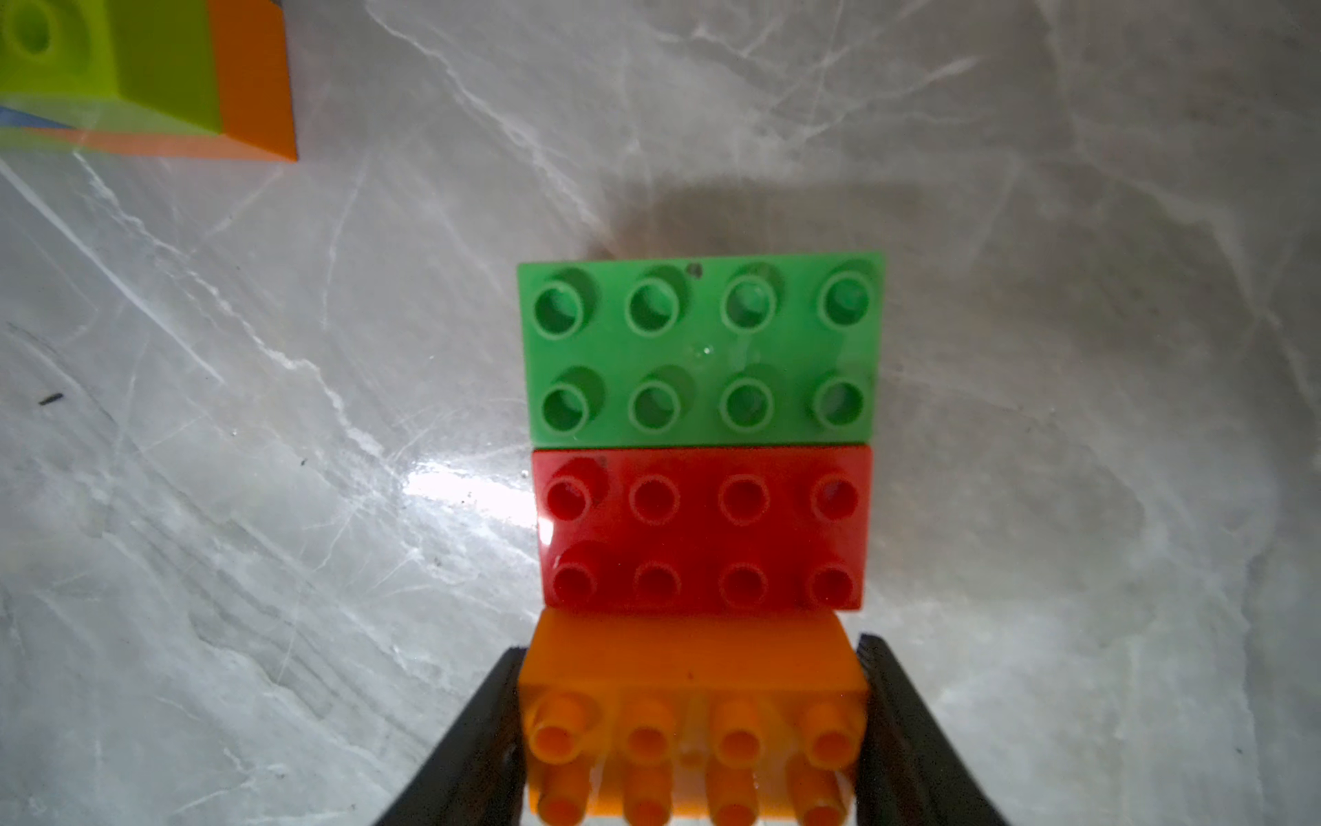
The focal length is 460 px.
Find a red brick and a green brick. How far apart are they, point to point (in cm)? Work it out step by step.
Red brick: at (704, 528), depth ≈ 8.7 cm
Green brick: at (700, 350), depth ≈ 8.2 cm
Difference in the image plane ≈ 3.0 cm
Depth difference = 8.7 - 8.2 = 0.5 cm
Distance = sqrt(difference in the image plane^2 + depth difference^2) = sqrt(3.0^2 + 0.5^2) = 3.0 cm
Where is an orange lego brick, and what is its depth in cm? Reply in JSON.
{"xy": [686, 665], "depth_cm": 8.4}
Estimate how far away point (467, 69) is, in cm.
11.1
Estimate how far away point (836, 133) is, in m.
0.11
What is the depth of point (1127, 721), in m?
0.14
